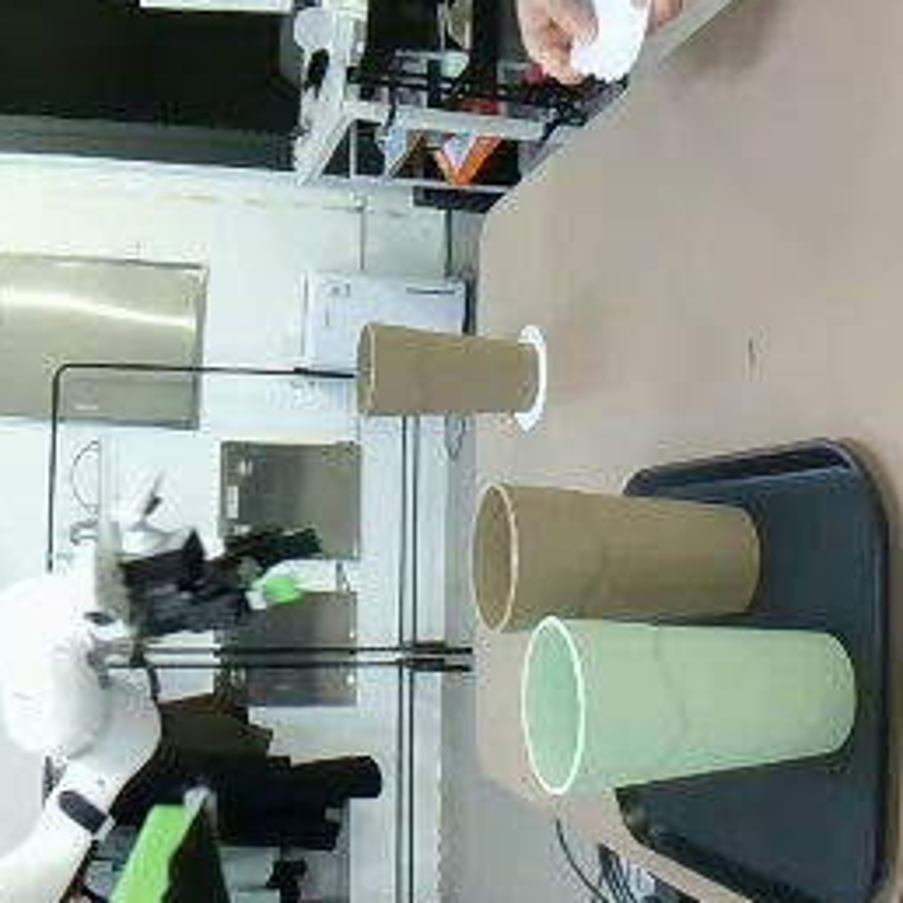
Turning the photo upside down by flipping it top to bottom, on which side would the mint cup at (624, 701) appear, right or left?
right
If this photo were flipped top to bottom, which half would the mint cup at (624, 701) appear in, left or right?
right
